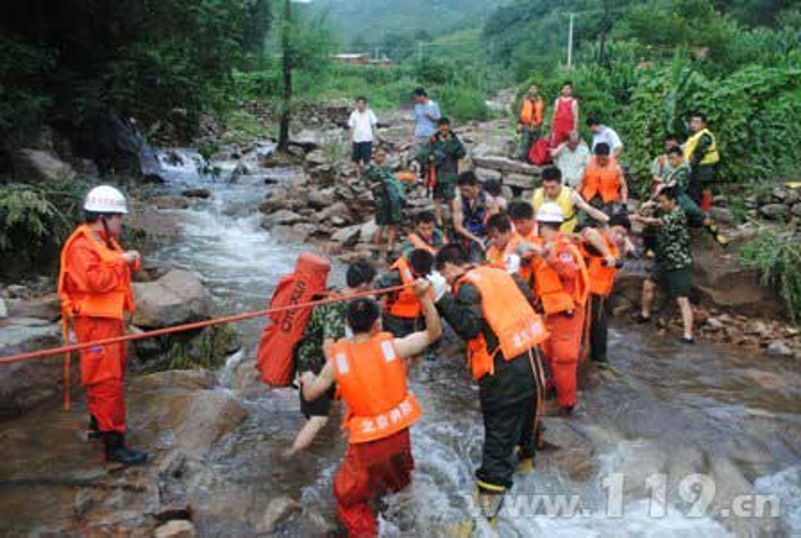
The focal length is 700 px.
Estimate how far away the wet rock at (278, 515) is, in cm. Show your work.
Opposite edges: (257, 531), (295, 500)
True size ≈ 29.3 cm
Size in pixels = √((295 − 257)² + (531 − 500)²) = 49 px
Depth = focal length × true size ÷ size in pixels = 700 × 29.3 ÷ 49 = 418.6 cm
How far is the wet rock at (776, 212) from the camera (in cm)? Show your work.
Opposite edges: (759, 211), (789, 211)
True size ≈ 39.2 cm
Size in pixels = 789 − 759 = 30 px
Depth = focal length × true size ÷ size in pixels = 700 × 39.2 ÷ 30 = 914.7 cm
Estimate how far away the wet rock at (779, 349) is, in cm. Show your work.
Opposite edges: (766, 348), (793, 353)
True size ≈ 29.1 cm
Size in pixels = √((793 − 766)² + (353 − 348)²) = 27 px
Depth = focal length × true size ÷ size in pixels = 700 × 29.1 ÷ 27 = 754.4 cm
